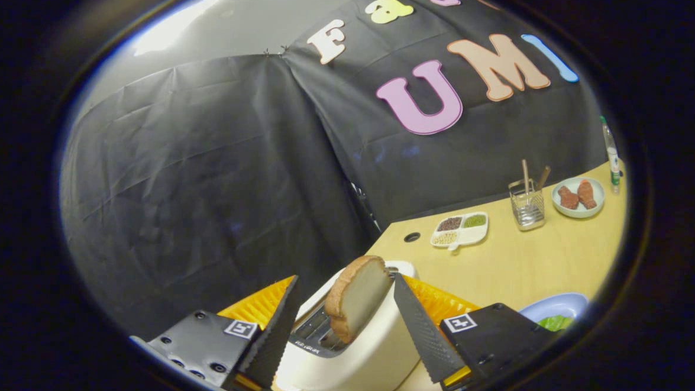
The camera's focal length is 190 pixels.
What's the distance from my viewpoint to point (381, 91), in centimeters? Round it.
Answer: ~73 centimeters
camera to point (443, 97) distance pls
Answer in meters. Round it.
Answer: ~0.59 meters
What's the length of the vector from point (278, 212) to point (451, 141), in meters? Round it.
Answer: ~0.73 meters
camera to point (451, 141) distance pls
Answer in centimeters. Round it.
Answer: ~65 centimeters
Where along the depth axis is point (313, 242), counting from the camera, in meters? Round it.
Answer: ~0.76 meters
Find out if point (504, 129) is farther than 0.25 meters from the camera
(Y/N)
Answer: Y
